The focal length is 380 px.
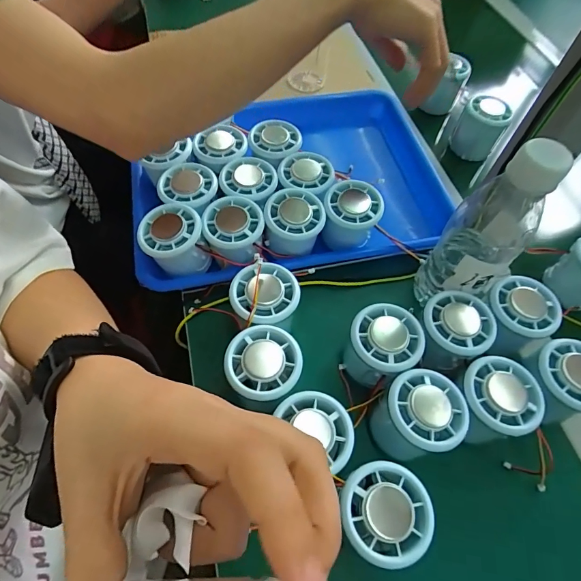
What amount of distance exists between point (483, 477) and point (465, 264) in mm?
172

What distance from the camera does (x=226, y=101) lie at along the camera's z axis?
0.982 ft

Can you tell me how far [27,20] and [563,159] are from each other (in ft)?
1.201

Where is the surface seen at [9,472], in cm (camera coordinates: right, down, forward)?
(-16.9, 10.9, 23.1)

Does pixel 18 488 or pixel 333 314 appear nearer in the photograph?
pixel 18 488

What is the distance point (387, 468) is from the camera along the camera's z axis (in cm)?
25.3

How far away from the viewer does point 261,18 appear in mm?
273

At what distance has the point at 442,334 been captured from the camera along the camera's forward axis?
306 mm

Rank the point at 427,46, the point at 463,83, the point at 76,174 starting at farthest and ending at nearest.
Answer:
the point at 76,174 → the point at 463,83 → the point at 427,46

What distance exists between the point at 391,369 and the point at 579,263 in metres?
0.225

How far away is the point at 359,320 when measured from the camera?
0.995 ft

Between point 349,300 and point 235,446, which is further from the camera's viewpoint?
point 349,300

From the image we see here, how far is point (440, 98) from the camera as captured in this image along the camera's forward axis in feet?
1.725

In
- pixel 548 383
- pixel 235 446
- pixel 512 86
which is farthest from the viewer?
pixel 512 86

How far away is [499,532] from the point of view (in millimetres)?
296

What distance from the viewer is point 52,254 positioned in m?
0.315

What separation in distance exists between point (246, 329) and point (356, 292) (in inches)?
5.26

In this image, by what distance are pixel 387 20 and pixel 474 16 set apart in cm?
73.0

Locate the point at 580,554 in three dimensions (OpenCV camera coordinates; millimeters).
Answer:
(214, 194, 282)

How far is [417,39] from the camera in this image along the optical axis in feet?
1.074

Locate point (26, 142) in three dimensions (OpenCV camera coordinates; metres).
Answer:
(-0.314, -0.176, 0.459)

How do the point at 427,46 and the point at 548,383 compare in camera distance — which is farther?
the point at 427,46

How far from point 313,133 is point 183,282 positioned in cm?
30.9
